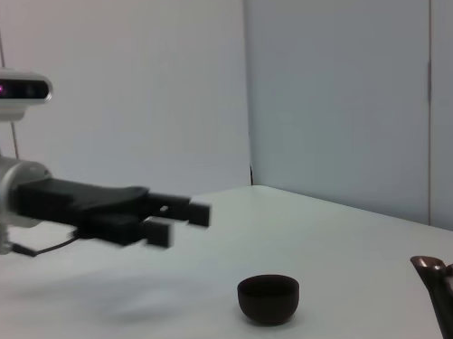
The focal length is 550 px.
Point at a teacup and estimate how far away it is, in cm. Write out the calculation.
Position in the image: (269, 296)
Edges: (238, 300), (298, 300)
Apparent size = 298 − 238 = 60 px
True size ≈ 4.9 cm
Distance from the camera = focal length × true size ÷ apparent size = 550 × 4.9 ÷ 60 = 44.9 cm
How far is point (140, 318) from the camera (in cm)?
46.9
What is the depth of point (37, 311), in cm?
50.0
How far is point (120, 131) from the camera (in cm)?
88.0
